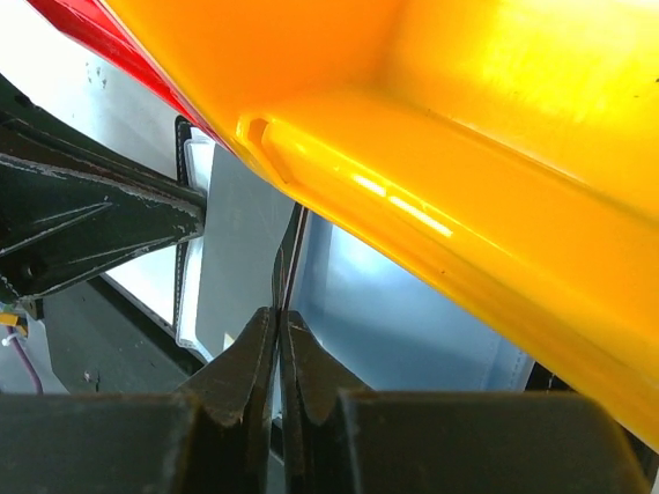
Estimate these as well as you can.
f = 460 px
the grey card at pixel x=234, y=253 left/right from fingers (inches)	0.7 to the left
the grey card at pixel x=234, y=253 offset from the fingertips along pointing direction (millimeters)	31
